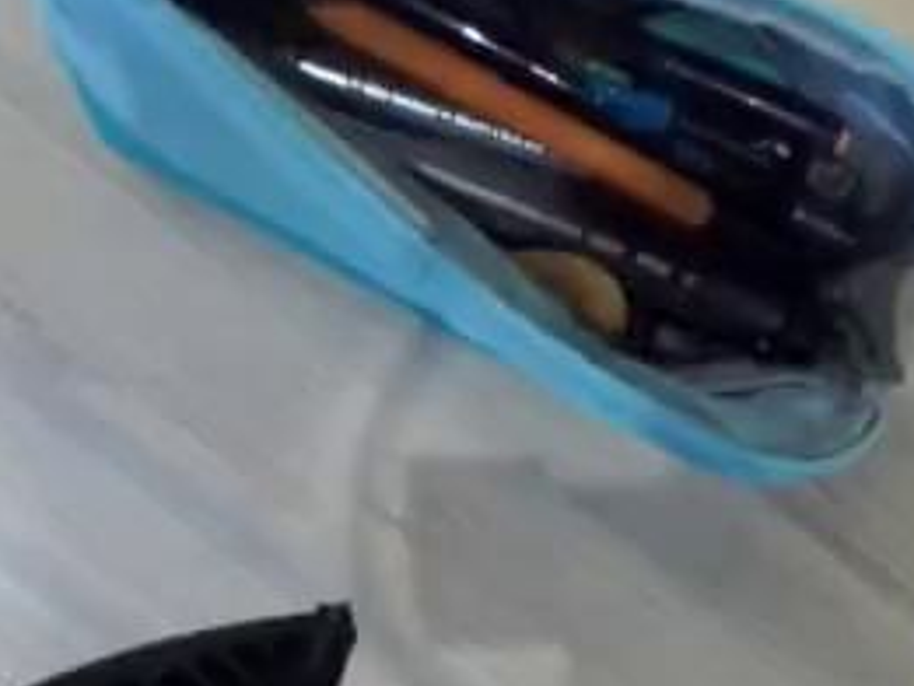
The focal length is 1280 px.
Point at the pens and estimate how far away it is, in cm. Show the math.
Location: (541, 117)
Edge pixels: (317, 1), (709, 219)
Apparent size = sqrt((709 - 317)**2 + (219 - 1)**2) = 449 px
Physical size ~ 10.7 cm
Distance = focal length * physical size / apparent size = 1280 * 10.7 / 449 = 30.5 cm
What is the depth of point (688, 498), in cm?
37.8
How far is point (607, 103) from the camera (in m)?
0.317
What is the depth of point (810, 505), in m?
0.378
